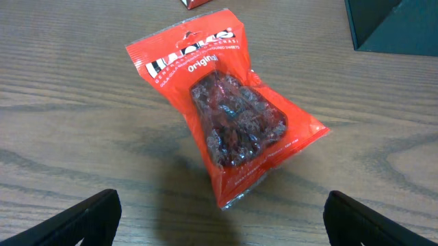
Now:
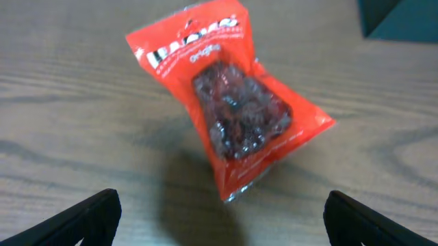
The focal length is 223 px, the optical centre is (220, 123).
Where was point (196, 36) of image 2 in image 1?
[194, 47]
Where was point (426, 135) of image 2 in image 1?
[418, 143]
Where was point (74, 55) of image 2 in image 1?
[74, 64]
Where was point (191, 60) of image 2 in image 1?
[189, 70]
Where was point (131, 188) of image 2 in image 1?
[129, 196]
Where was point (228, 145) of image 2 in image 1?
[225, 153]
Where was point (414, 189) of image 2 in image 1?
[407, 196]
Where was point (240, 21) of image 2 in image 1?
[236, 33]
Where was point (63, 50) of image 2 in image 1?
[64, 60]
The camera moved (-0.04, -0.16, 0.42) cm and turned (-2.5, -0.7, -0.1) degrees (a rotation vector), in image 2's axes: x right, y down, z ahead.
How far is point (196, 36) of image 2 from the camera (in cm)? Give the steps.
Match in image 1: (194, 47)
Lens distortion: small
Without the rotation = (194, 47) rotated by (2.5, 0.7, 0.1) degrees = (197, 36)
Disparity in x = 197 - 196 = 1 px, too small to triangulate
Depth: about 18.6 cm
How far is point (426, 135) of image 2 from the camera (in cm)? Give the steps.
Match in image 1: (418, 143)
Lens distortion: small
Without the rotation = (418, 143) rotated by (2.5, 0.7, 0.1) degrees = (422, 134)
Disparity in x = 422 - 426 = -4 px, too small to triangulate
Depth: about 20.8 cm
